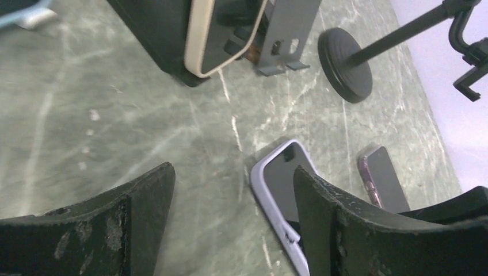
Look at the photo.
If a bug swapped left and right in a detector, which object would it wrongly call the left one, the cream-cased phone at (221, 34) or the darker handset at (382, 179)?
the darker handset
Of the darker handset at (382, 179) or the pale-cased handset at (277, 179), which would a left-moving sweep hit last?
the pale-cased handset
